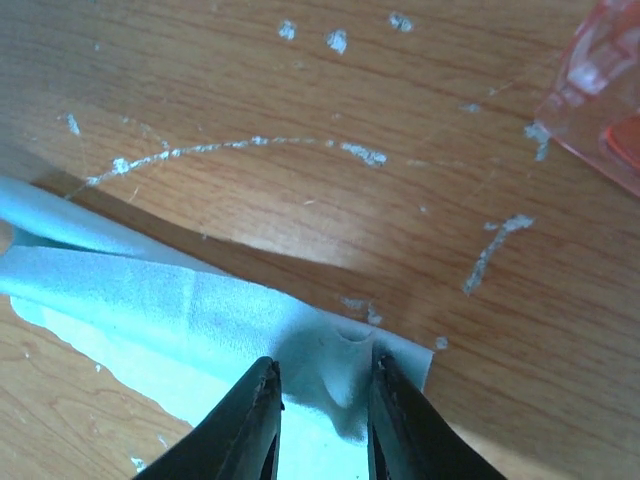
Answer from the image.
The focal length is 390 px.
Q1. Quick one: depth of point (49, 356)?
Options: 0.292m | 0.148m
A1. 0.148m

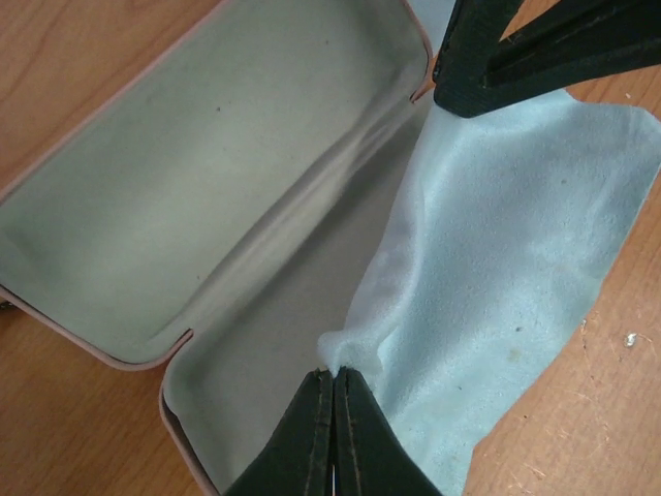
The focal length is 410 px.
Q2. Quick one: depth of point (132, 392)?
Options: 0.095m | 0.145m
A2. 0.145m

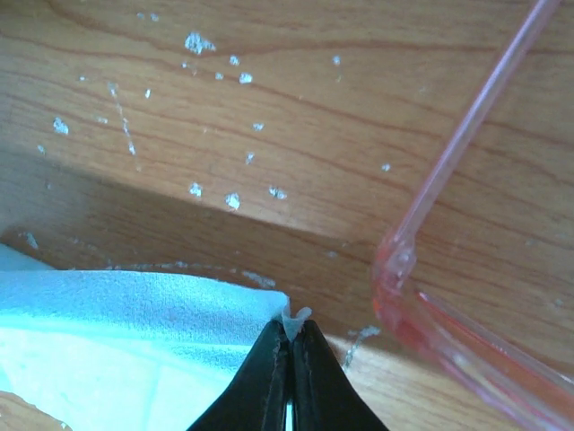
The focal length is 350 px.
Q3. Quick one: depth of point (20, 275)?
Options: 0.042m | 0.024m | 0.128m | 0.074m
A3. 0.128m

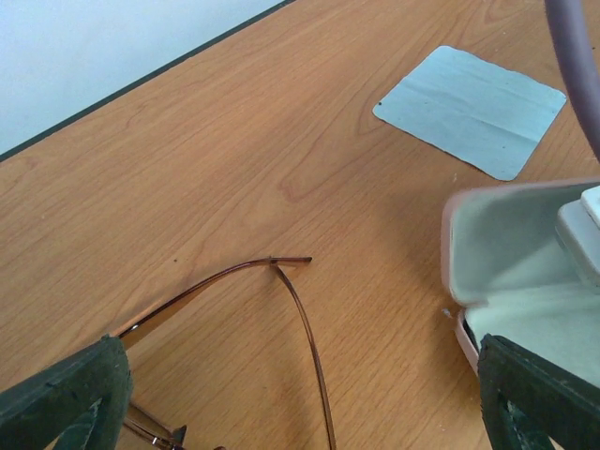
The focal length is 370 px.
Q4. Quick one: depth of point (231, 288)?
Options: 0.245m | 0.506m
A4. 0.245m

